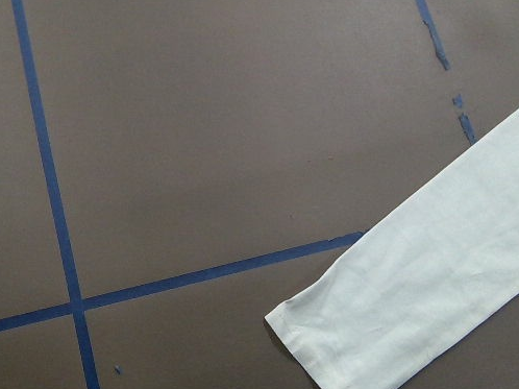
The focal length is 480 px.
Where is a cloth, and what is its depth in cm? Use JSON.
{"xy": [476, 234], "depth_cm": 45.6}
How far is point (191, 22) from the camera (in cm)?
47.9
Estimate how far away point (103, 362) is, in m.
0.41
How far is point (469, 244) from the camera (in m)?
0.45
